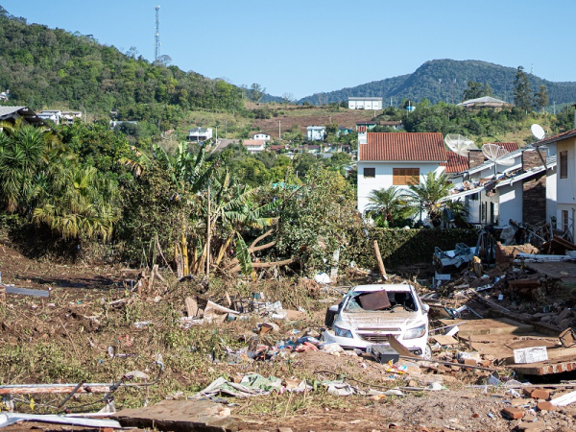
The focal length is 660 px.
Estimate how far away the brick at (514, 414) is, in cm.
813.3
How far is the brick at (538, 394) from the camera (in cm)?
913.3
